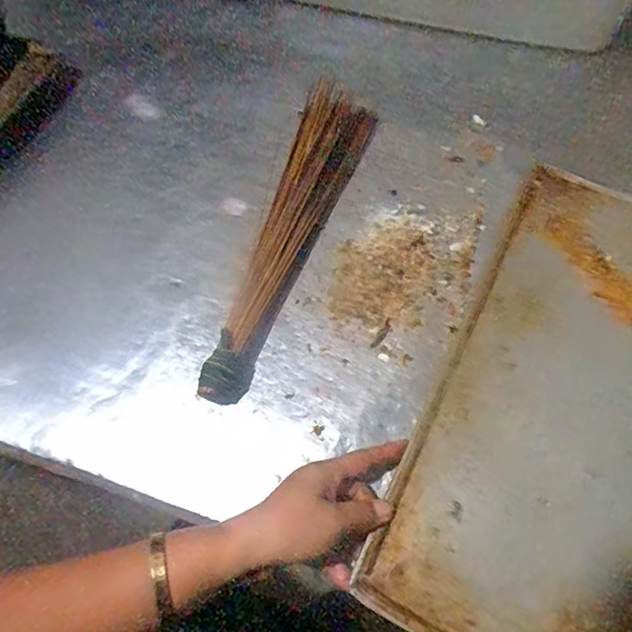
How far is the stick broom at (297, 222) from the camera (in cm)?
49.5
